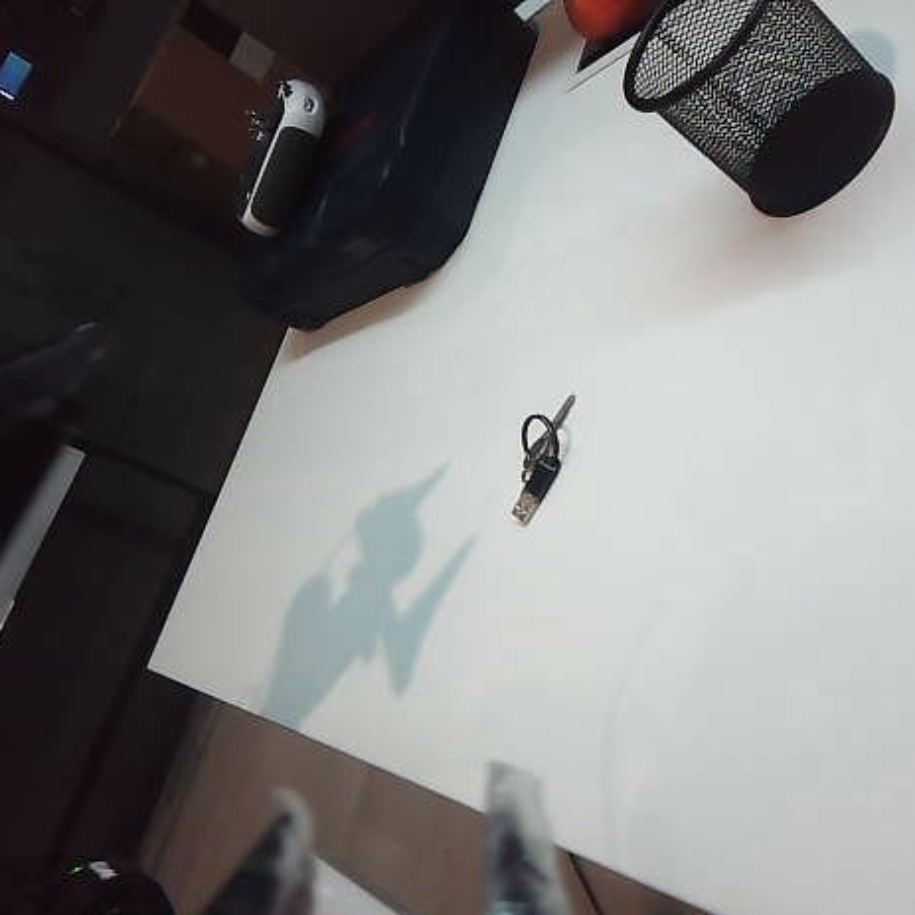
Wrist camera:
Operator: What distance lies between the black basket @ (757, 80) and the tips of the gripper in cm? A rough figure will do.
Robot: 40
